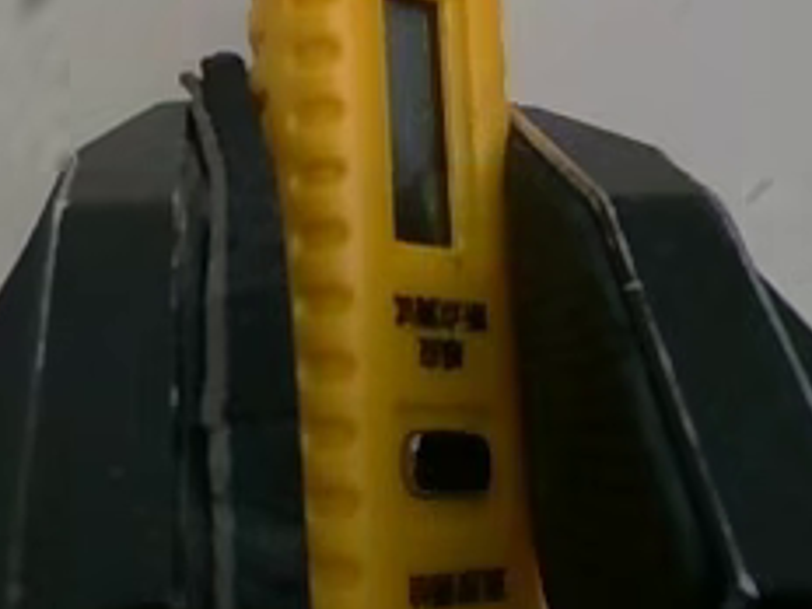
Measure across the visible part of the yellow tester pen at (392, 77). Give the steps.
Real size: about 1.7 cm
Edges: (252, 90), (507, 68)
Size in pixels = sqrt((507 - 252)^2 + (90 - 68)^2) = 256 px
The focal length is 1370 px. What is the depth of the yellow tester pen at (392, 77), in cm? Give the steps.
Distance = focal length * real size / size in pixels = 1370 * 1.7 / 256 = 9.1 cm
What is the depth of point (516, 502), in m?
0.081
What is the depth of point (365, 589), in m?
0.076
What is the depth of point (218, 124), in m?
0.083
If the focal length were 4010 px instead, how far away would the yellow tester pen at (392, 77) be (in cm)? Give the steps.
Distance = focal length * real size / size in pixels = 4010 * 1.7 / 256 = 26.6 cm
